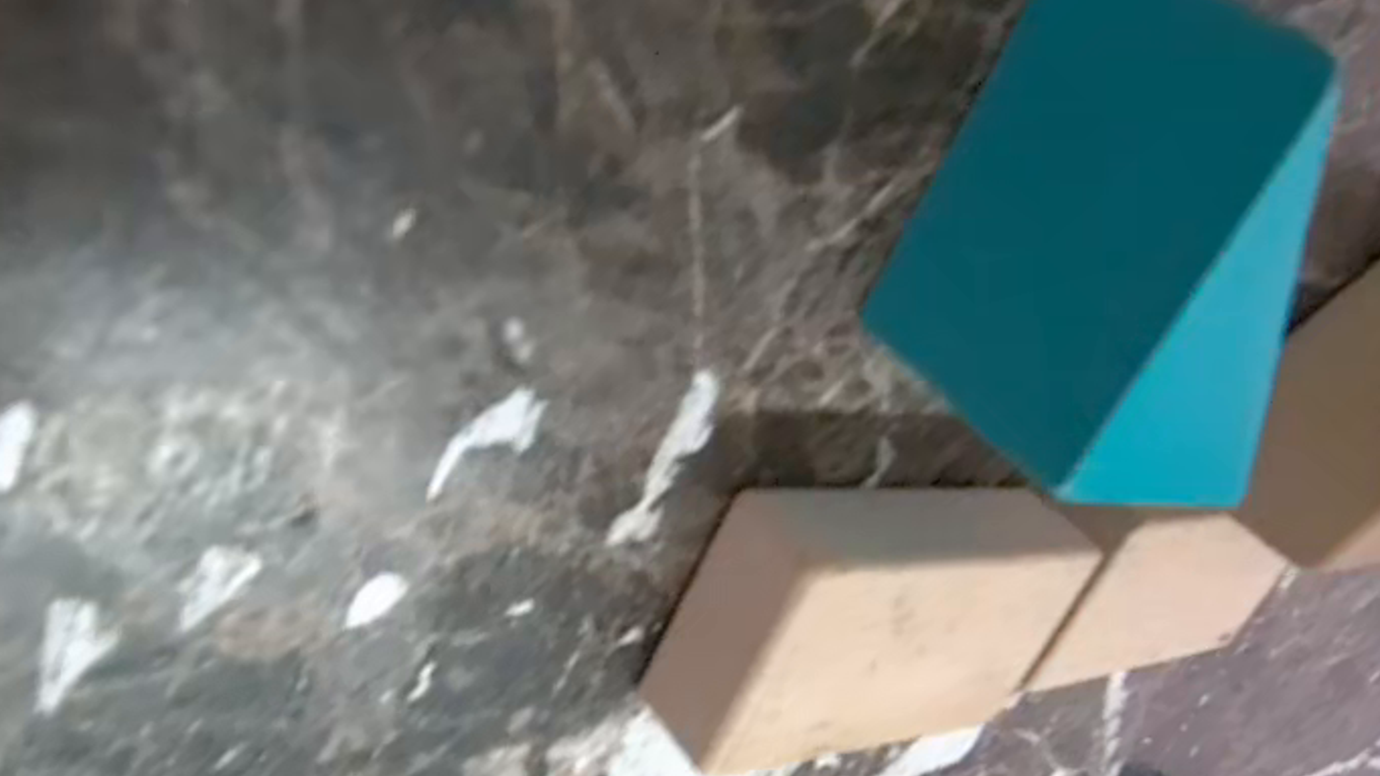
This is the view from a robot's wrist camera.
### Judging by the image, how wide do you think the teal rectangular block near (1081, 292) is?
Around 0.034 m

